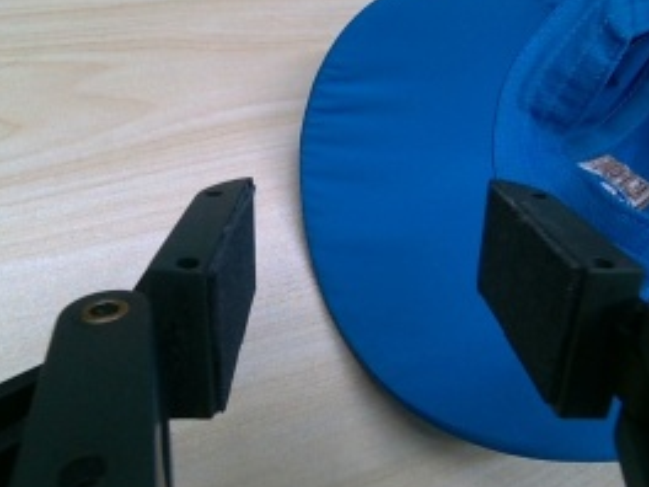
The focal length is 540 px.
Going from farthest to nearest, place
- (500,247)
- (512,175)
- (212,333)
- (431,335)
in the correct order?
(512,175), (431,335), (500,247), (212,333)

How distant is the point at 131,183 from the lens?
0.17 meters

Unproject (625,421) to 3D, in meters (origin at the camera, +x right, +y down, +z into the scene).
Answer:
(0.042, 0.025, 0.074)

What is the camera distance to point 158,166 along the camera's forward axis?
0.565ft

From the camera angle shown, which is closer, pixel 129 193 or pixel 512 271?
pixel 512 271

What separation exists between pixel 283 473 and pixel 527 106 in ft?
0.47

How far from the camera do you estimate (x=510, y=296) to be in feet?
0.32

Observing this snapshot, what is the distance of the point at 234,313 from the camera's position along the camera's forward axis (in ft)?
0.30

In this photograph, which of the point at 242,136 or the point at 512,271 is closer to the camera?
the point at 512,271

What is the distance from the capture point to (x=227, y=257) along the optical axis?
86 millimetres

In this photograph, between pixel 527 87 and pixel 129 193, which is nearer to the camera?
pixel 129 193

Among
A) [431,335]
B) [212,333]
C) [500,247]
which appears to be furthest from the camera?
[431,335]

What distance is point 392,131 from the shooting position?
175mm

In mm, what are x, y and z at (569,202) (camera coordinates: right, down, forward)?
(83, -14, 179)

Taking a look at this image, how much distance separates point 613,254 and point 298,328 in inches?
3.66

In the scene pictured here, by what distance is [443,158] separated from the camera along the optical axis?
0.18 meters

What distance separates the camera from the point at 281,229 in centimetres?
16.8

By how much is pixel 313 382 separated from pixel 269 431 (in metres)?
0.02

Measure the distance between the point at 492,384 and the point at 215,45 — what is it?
154 mm

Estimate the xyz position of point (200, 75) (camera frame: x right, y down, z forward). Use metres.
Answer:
(-0.045, -0.061, 0.193)

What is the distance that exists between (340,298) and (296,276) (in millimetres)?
15

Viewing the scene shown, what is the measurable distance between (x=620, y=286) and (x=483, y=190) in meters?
0.11

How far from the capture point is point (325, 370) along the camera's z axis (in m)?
0.15
